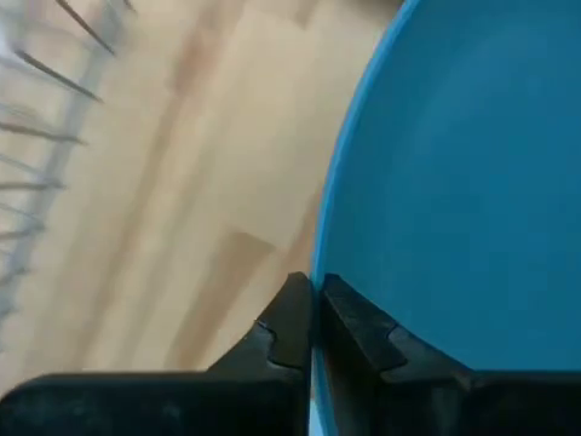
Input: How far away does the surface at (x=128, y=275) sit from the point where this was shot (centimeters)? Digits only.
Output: 24.8
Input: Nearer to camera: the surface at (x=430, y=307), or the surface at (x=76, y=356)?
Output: surface at (x=430, y=307)
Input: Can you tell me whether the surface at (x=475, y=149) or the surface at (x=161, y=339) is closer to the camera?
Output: surface at (x=475, y=149)
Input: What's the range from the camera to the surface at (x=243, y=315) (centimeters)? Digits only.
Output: 24.6
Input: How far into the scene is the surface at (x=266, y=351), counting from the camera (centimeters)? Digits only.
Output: 6.3
